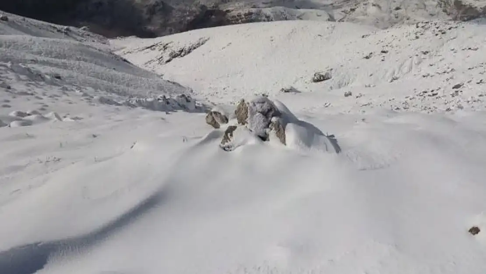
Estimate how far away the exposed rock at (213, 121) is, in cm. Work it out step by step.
Edge pixels: (207, 112), (217, 128)
Physical span ~ 40.8 cm
Span in pixels = sqrt((217 - 207)**2 + (128 - 112)**2) = 19 px
Focal length ~ 370 px
Depth = focal length * physical span / span in pixels = 370 * 40.8 / 19 = 794.5 cm
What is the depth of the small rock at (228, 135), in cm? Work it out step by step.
Edge pixels: (232, 125), (223, 145)
Physical span ~ 38.4 cm
Span in pixels = sqrt((232 - 223)**2 + (145 - 125)**2) = 22 px
Depth = focal length * physical span / span in pixels = 370 * 38.4 / 22 = 645.8 cm
